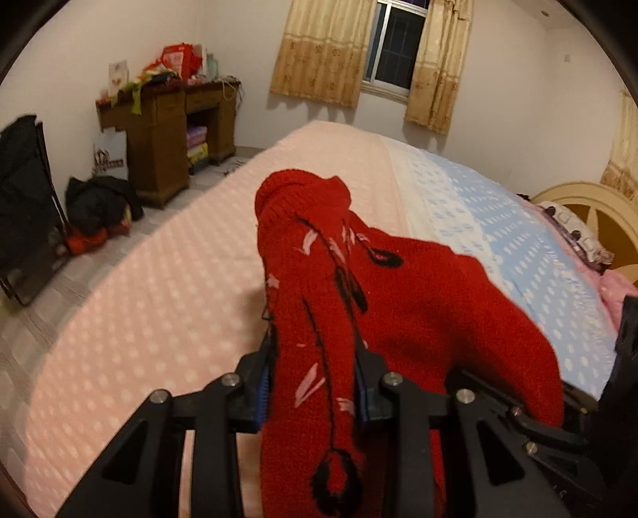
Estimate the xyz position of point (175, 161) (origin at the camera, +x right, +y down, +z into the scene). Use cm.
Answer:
(-92.6, -75.2, 134.6)

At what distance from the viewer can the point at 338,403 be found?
76mm

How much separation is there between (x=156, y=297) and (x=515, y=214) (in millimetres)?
1169

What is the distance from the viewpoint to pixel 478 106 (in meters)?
1.463

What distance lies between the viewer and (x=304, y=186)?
161mm

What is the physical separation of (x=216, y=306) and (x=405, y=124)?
231.4 cm

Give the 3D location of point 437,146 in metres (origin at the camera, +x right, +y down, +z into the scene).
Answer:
(1.197, -1.188, 1.870)

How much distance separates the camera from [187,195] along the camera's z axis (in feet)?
5.064

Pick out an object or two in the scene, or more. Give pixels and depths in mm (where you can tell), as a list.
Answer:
- red sweater (359,279): 159 mm
- bed (160,299): 215 mm
- desk (168,128): 1132 mm
- window (399,44)

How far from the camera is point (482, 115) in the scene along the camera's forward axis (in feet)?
4.938

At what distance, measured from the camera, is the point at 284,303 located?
0.101m

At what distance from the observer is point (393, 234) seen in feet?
1.297

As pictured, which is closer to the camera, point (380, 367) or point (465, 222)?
point (380, 367)

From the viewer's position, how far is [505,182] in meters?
1.843

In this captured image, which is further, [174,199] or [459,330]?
[174,199]

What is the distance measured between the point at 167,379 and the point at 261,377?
0.134 meters

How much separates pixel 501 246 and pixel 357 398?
62.8 cm
